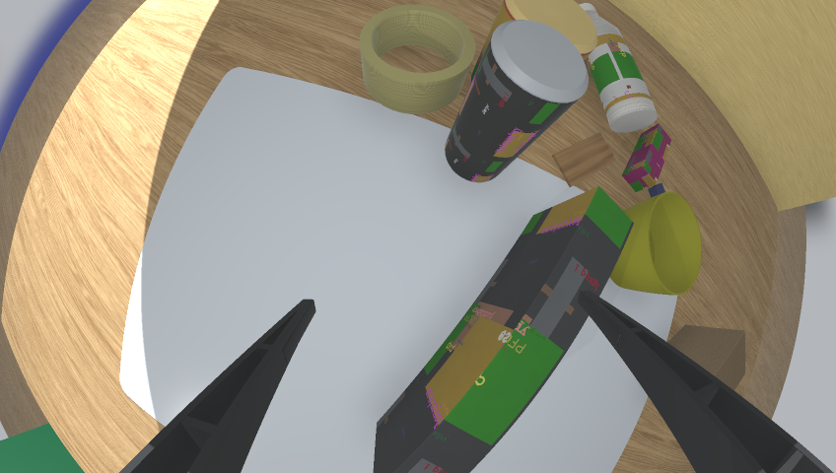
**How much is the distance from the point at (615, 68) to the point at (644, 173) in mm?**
112mm

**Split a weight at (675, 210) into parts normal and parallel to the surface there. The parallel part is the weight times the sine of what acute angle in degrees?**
87 deg

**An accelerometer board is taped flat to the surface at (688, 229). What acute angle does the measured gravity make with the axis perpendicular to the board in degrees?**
88 deg

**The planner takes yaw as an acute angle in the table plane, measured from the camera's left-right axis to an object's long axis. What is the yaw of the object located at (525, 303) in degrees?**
52 deg

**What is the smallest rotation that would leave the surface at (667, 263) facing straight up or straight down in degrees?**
85 deg

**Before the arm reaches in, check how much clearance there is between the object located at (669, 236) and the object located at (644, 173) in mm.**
23mm

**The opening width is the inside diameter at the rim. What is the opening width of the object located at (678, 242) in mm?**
85mm

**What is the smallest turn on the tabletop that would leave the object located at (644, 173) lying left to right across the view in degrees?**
49 deg

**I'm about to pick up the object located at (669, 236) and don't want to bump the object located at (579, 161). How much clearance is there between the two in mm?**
45mm

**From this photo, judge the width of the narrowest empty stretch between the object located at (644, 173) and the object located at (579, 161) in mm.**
16mm

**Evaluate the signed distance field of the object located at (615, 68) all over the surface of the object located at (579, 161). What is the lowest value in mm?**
14mm

